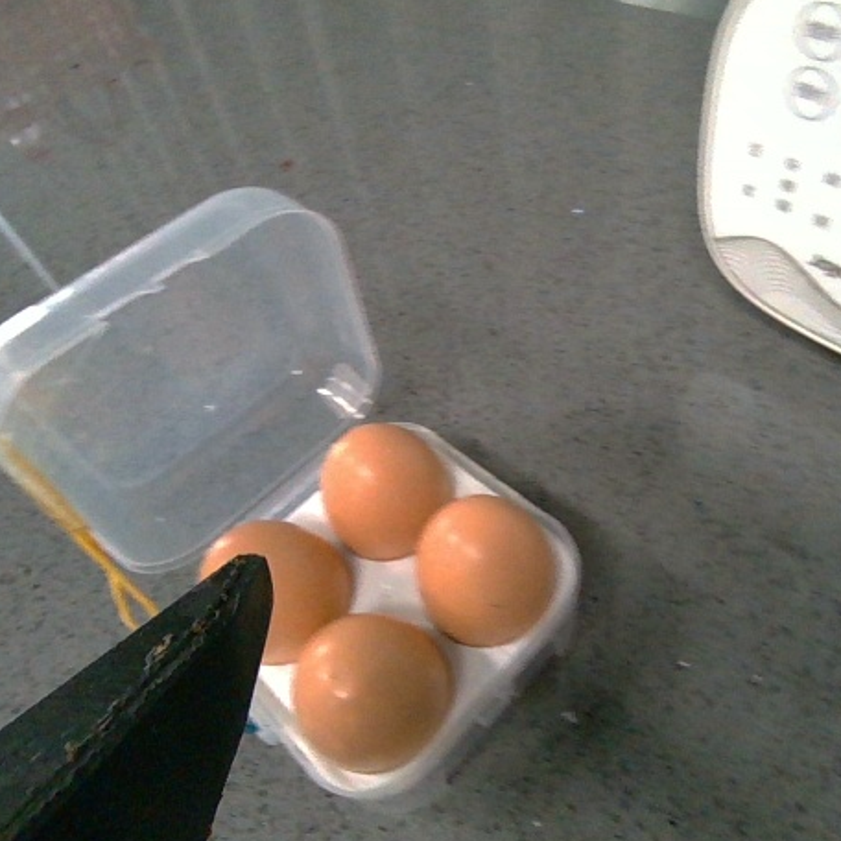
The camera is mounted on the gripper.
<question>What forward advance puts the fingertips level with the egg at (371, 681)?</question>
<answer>2.0 in</answer>
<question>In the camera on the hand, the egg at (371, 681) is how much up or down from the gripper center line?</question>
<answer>Down by 3.2 in</answer>
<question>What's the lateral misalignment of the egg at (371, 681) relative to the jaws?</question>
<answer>Left by 1.6 in</answer>
